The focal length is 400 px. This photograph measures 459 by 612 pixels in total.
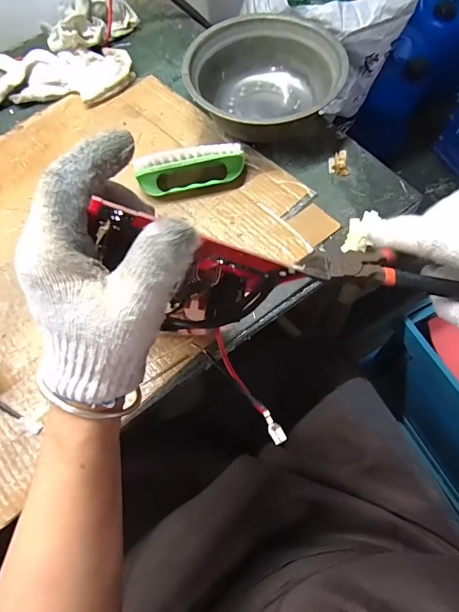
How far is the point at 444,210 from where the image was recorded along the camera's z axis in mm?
230

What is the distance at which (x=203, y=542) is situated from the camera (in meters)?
0.42

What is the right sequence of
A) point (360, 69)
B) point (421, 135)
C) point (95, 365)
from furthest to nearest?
point (421, 135)
point (360, 69)
point (95, 365)

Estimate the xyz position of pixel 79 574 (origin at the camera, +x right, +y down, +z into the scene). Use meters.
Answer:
(-0.086, 0.153, 0.228)

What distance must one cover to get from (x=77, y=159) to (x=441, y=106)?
1501 millimetres

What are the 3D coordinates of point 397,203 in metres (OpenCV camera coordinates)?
(0.193, -0.118, 0.459)

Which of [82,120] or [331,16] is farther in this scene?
[331,16]

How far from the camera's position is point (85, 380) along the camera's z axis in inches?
8.53

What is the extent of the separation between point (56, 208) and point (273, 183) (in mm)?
327

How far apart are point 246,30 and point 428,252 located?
441 millimetres

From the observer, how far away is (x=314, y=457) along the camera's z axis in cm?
49.0

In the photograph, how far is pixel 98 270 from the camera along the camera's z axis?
20.2 cm

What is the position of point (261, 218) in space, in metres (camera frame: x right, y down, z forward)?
(0.037, -0.100, 0.455)

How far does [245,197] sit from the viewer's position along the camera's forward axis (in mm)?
468

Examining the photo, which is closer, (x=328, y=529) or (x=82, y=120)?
(x=328, y=529)

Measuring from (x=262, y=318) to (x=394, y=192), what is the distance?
22.2 cm

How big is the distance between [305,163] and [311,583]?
42.7 centimetres

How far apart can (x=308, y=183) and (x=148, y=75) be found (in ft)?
0.94

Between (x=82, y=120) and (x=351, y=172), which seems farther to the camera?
(x=82, y=120)

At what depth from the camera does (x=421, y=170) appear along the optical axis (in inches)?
58.55

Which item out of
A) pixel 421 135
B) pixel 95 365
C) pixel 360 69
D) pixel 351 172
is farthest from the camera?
pixel 421 135

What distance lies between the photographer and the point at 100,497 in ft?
0.78

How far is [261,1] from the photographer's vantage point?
0.80m
